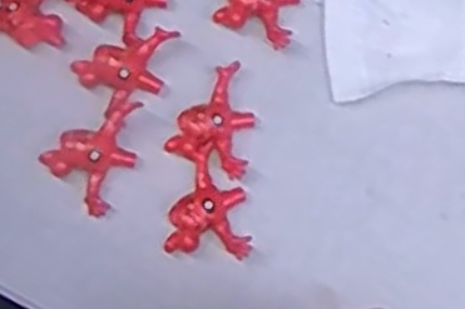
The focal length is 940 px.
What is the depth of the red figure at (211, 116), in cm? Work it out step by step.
Edges: (236, 61), (193, 162)
Actual span ≈ 4.8 cm
Span in the image = sqrt((236 - 193)^2 + (162 - 61)^2) = 110 px
Distance from the camera = focal length * actual span / span in the image = 940 * 4.8 / 110 = 41.0 cm
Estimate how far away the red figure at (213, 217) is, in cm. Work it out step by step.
Edges: (204, 164), (242, 259)
Actual span ≈ 4.3 cm
Span in the image = sqrt((242 - 204)^2 + (259 - 164)^2) = 102 px
Distance from the camera = focal length * actual span / span in the image = 940 * 4.3 / 102 = 39.6 cm
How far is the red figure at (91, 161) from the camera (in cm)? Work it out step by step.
Edges: (57, 177), (139, 101)
Actual span ≈ 4.7 cm
Span in the image = sqrt((139 - 57)^2 + (177 - 101)^2) = 112 px
Distance from the camera = focal length * actual span / span in the image = 940 * 4.7 / 112 = 39.4 cm
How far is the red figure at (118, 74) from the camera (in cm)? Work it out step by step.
Edges: (71, 70), (179, 33)
Actual span ≈ 4.9 cm
Span in the image = sqrt((179 - 71)^2 + (70 - 33)^2) = 114 px
Distance from the camera = focal length * actual span / span in the image = 940 * 4.9 / 114 = 40.4 cm
